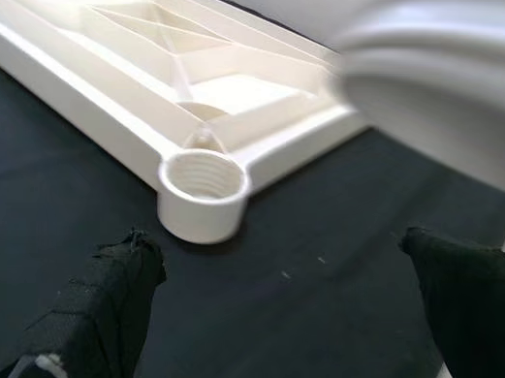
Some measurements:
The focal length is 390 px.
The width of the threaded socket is 5.0 centimeters.
